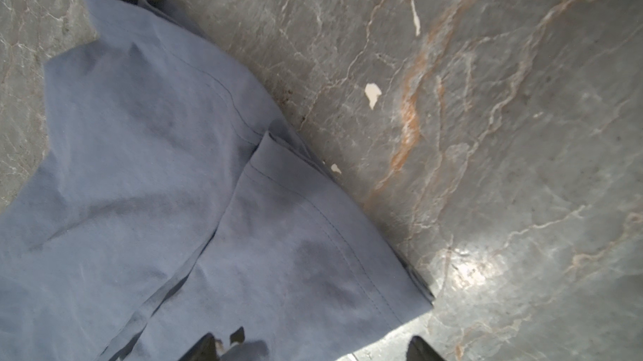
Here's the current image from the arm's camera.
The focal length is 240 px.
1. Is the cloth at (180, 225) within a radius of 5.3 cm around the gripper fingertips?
No.
